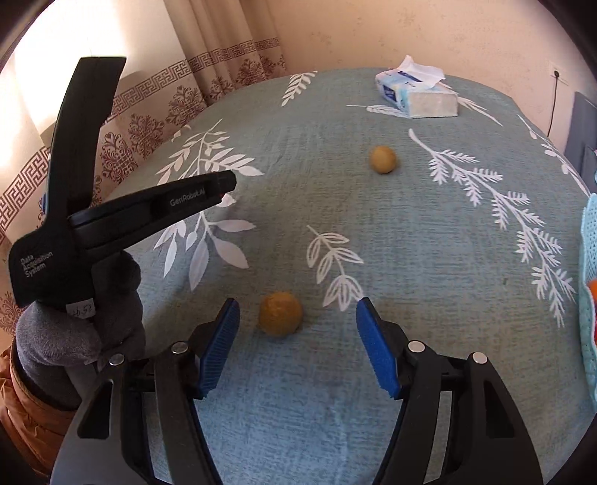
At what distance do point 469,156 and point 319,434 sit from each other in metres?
0.29

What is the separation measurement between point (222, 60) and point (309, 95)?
0.39 m

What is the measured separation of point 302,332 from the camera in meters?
0.13

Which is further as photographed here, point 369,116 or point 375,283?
point 369,116

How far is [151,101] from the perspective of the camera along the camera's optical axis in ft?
1.39

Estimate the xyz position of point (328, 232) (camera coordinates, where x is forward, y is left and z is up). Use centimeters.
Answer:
(17.7, -2.5, 1.0)

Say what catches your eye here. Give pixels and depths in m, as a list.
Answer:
- tan round fruit (281, 313): 0.125 m
- tissue box (418, 95): 0.230 m

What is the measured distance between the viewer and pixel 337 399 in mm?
102

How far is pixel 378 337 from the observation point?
83mm

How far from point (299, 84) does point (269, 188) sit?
0.34 m

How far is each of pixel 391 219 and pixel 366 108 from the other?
232mm

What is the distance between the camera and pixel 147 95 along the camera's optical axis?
40.7 cm

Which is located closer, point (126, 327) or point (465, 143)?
point (126, 327)

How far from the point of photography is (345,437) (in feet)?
0.28

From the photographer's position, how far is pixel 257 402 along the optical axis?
109mm

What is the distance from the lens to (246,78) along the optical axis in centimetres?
66.2

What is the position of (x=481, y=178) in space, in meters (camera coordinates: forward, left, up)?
(0.169, -0.188, 0.067)

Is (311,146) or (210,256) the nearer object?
(210,256)
